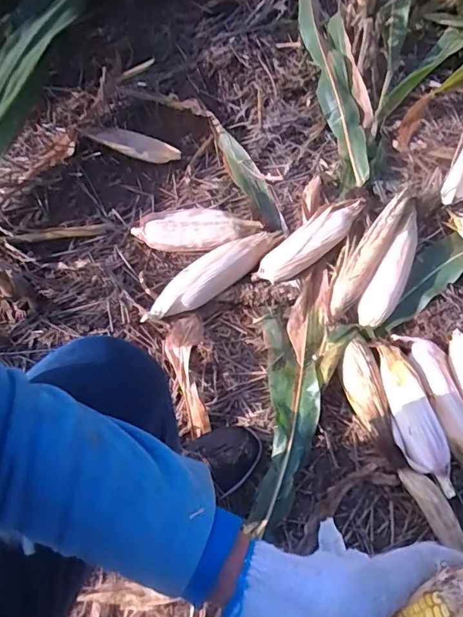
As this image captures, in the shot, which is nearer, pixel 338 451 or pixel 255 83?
pixel 338 451

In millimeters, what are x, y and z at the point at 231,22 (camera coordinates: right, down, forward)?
(-1, -744, 1263)

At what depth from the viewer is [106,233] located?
3.385 ft

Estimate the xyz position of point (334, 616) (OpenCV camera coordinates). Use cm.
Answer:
(5.9, 17.5, 26.6)

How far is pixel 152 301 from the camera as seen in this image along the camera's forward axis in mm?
926

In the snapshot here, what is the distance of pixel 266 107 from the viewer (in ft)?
3.763

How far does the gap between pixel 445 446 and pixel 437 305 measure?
26.5cm

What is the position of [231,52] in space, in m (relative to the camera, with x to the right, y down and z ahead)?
(-0.001, -0.643, 1.217)

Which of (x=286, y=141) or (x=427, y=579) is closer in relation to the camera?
(x=427, y=579)

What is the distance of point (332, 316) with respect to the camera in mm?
872

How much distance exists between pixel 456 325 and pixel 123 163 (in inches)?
30.96

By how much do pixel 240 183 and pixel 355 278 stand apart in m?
0.366

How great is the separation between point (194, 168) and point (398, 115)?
47.6 cm

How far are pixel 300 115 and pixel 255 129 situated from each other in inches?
4.44

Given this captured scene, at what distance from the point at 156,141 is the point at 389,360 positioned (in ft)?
2.283

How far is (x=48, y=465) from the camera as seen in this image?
11.27 inches

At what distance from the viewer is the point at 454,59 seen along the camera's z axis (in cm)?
116.7

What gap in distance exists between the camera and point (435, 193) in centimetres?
97.2

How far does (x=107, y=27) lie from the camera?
139.9 cm

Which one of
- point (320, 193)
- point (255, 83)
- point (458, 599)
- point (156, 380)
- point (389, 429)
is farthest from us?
point (255, 83)

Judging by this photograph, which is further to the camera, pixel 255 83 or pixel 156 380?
pixel 255 83

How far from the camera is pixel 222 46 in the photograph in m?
1.226

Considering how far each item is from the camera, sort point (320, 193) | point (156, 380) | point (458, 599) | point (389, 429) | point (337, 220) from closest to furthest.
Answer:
point (458, 599) → point (156, 380) → point (389, 429) → point (337, 220) → point (320, 193)
